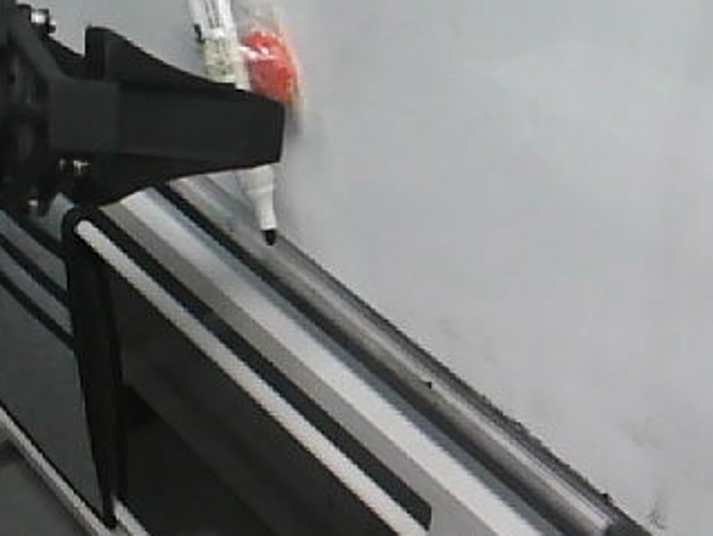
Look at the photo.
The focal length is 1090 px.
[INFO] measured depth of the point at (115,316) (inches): 27.3
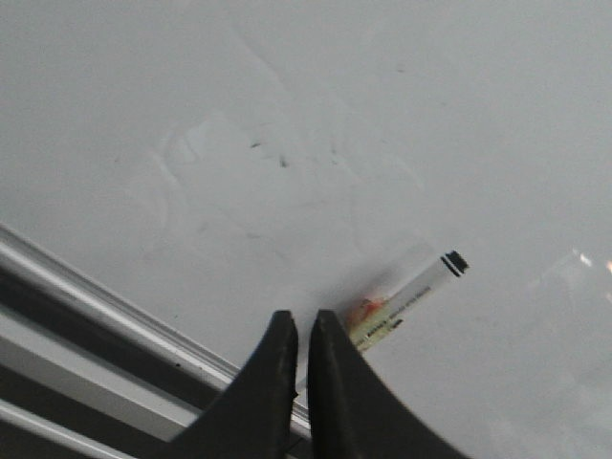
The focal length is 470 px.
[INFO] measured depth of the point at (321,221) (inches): 10.5
